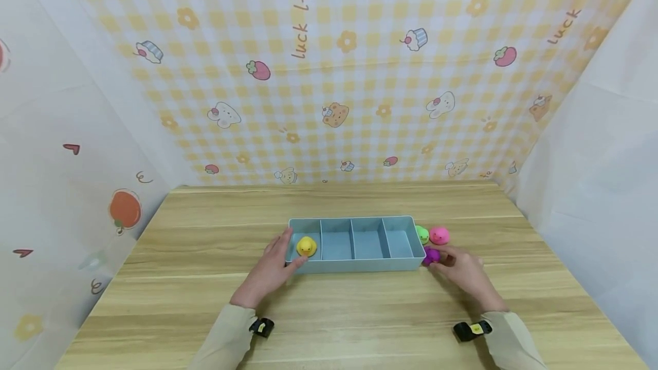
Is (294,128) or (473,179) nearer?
(294,128)

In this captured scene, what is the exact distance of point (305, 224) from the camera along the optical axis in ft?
1.943

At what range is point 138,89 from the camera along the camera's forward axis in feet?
1.652

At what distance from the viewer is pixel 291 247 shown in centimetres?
56.5

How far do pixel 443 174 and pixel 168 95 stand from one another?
0.751 meters

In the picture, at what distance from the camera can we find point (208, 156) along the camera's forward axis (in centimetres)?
64.6

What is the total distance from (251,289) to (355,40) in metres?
0.546

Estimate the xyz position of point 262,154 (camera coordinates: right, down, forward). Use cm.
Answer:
(-19.0, -9.2, 64.6)

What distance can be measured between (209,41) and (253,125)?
196mm

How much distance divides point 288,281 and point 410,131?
489mm

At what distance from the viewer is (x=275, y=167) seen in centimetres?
68.5

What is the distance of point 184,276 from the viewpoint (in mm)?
516

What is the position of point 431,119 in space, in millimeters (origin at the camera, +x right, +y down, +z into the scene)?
(241, -178, 586)

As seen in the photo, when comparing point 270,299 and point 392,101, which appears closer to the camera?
point 270,299

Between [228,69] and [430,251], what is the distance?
0.595 meters

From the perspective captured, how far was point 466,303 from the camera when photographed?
47.6 cm

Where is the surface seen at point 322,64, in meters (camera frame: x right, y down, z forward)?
(-0.020, -0.271, 0.485)

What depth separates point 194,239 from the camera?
587mm

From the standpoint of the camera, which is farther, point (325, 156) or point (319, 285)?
point (325, 156)

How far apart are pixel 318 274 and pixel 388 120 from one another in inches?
16.99

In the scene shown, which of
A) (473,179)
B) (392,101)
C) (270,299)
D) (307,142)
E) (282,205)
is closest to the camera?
(270,299)

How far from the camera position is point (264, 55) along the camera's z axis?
45.6 centimetres

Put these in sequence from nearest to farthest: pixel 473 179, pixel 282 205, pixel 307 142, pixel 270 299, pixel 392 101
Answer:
pixel 270 299
pixel 392 101
pixel 307 142
pixel 282 205
pixel 473 179
